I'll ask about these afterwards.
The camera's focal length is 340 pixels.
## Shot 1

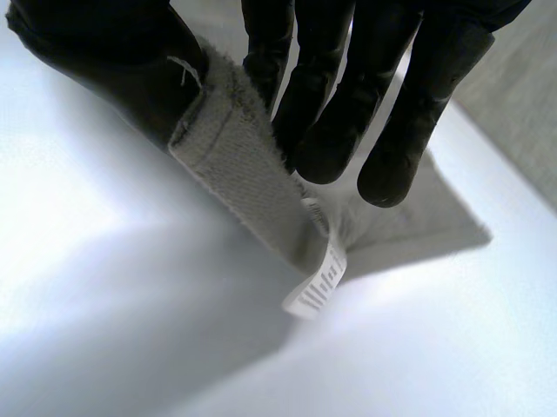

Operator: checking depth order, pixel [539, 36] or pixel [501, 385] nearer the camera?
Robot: Pixel [501, 385].
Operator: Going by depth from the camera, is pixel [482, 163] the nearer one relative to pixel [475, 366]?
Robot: No.
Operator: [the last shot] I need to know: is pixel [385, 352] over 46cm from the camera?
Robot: No.
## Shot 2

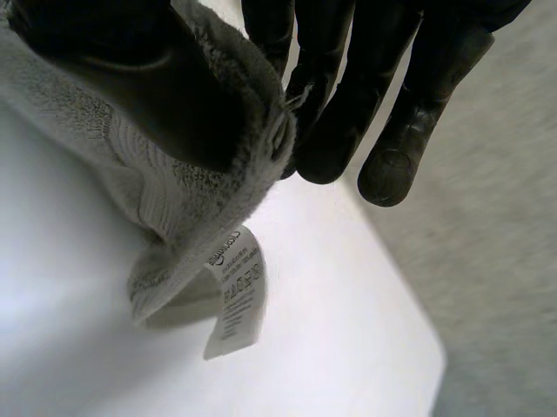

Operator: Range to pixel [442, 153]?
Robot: 66.2cm.
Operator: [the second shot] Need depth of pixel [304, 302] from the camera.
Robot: 48.8cm.
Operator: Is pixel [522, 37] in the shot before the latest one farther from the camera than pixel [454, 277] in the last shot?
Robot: No.
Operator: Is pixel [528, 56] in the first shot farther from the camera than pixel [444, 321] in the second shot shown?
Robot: No.
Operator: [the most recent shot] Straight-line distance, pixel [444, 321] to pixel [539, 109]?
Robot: 43.4cm.
